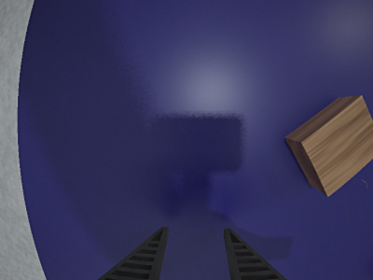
Depth-wise, which is further back, the block at pixel <336, 144> or the spot at pixel <162, 131>? Answer in a sentence.
Answer:
Between the block at pixel <336, 144> and the spot at pixel <162, 131>, the more distant from the lens is the spot at pixel <162, 131>.
Could you estimate how far the spot at pixel <231, 32> is from the camera (inches)? Answer in a sentence.
Answer:
The spot at pixel <231, 32> appears at a camera distance of 4.5 in.
What depth does the camera see the spot at pixel <343, 241> at (inches)? Answer in a sentence.
Answer:
From the viewpoint of this photo, the spot at pixel <343, 241> is 4.8 in away.
What depth does the camera see the spot at pixel <107, 67> at (inches)? Answer in a sentence.
Answer:
Relative to the camera, the spot at pixel <107, 67> sits at a depth of 4.8 in.
Work out how far the spot at pixel <368, 215> is from the camera's viewpoint. (in inches) Answer in a sentence.
Answer:
The spot at pixel <368, 215> lies at roughly 4.6 in from the camera.
